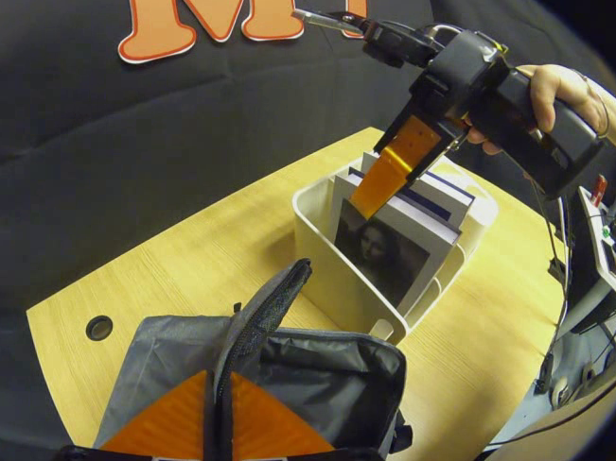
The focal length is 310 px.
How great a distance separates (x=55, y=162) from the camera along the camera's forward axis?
1.008ft

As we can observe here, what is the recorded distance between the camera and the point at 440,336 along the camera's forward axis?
1.500 feet

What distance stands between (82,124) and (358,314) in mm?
497

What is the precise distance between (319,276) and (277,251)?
148mm

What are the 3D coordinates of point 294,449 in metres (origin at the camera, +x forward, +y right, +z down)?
(0.074, 0.003, 0.078)

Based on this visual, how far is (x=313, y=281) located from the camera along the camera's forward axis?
47.4 centimetres

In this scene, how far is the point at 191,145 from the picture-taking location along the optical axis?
49.0cm

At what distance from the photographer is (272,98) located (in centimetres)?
56.7

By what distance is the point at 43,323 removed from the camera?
0.383m

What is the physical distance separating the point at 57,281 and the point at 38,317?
0.102 meters

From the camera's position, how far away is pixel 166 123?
16.50 inches

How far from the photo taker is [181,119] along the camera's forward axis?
43.6cm

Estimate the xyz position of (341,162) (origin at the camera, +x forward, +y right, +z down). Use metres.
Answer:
(0.827, 0.100, -0.211)

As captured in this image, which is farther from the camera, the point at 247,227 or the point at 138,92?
the point at 247,227

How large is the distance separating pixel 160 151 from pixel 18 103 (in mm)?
256

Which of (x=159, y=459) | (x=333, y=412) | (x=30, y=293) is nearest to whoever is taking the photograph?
(x=159, y=459)

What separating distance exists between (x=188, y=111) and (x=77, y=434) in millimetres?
628

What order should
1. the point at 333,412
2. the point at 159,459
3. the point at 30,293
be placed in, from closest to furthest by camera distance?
1. the point at 159,459
2. the point at 333,412
3. the point at 30,293

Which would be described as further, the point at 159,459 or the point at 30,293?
the point at 30,293

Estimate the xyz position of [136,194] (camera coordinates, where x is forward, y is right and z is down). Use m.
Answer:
(0.464, -0.294, -0.079)

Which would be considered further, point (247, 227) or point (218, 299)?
point (247, 227)

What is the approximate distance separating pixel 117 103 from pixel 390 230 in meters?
0.409

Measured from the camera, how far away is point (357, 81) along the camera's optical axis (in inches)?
30.48
